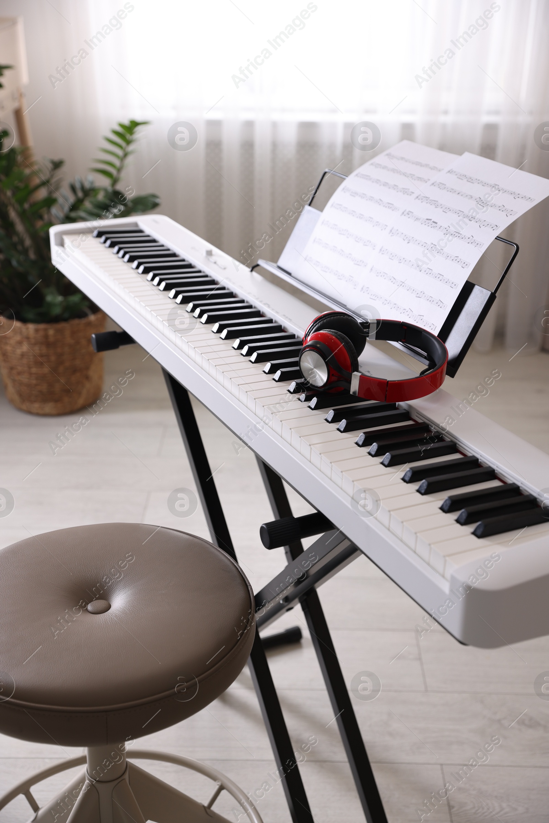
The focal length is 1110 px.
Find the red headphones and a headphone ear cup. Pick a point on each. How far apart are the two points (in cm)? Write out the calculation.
Red headphones: pixel (347, 347), depth: about 129.6 cm
Headphone ear cup: pixel (339, 327), depth: about 134.8 cm
Gap in the image plane: about 2.9 cm
Depth gap = 134.8 - 129.6 = 5.2 cm
Total distance = sqrt(gap in the image plane^2 + depth gap^2) = sqrt(2.9^2 + 5.2^2) = 6.0 cm
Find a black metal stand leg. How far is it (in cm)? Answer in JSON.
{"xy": [200, 465], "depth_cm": 167.3}
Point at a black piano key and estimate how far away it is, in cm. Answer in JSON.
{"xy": [479, 497], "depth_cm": 114.7}
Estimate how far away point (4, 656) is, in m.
1.21
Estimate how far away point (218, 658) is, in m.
1.24
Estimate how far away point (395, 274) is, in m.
1.44
